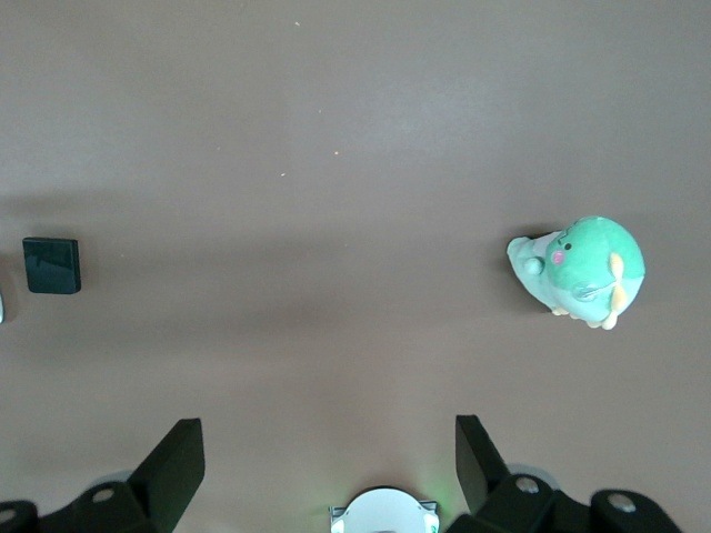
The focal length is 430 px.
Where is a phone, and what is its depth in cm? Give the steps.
Position in the image: (52, 267)
Edge pixels: (51, 238), (51, 293)
Apparent span = 293 - 238 = 55 px
Actual span ~ 8.6 cm
Depth = focal length * actual span / apparent span = 430 * 8.6 / 55 = 67.2 cm
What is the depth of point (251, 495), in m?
0.747
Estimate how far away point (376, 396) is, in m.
0.701
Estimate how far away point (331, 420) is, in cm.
71.2
